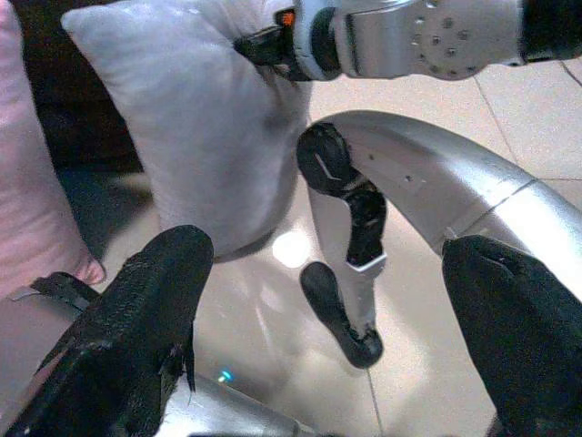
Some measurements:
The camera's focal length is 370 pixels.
How far away does point (x=536, y=29) sit from the point where this was shot? Answer in a sentence. The depth is 19.7 centimetres.
what is distance of point (x=44, y=194) to the camera
Tell me briefly. Depth: 40.9 centimetres.
Compared to point (x=168, y=351), how much farther from the lens is point (x=503, y=226)? Answer in a sentence. Point (x=503, y=226) is farther by 17.0 centimetres.
Point (x=356, y=176) or point (x=155, y=355), which one's closer? Answer in a sentence. It's point (x=155, y=355).
For the log: distance between point (x=168, y=351) and point (x=356, y=176)? Answer in a sentence. My estimate is 34.2 centimetres.
What's the range from the camera to point (x=392, y=136)? Answer in a sentence. Its depth is about 32.4 centimetres.
